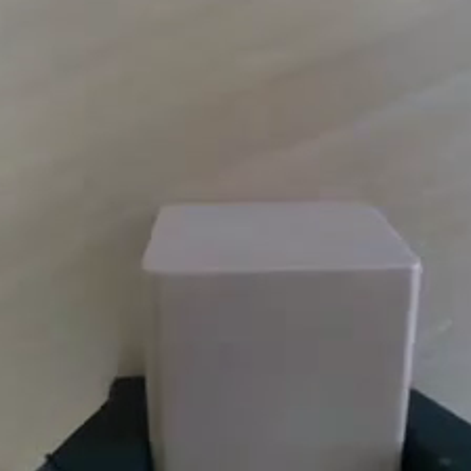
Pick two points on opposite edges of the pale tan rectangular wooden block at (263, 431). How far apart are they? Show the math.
Real size ≈ 2.9 cm
Edges: (154, 431), (402, 431)
Size in pixels = 402 - 154 = 248 px
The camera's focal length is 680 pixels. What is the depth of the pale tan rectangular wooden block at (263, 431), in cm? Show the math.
Depth = focal length * real size / size in pixels = 680 * 2.9 / 248 = 8.0 cm
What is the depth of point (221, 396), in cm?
7.9
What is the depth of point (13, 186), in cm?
9.7
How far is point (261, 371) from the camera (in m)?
0.078
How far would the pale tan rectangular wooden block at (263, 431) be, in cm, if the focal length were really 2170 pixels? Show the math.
Depth = focal length * real size / size in pixels = 2170 * 2.9 / 248 = 25.4 cm
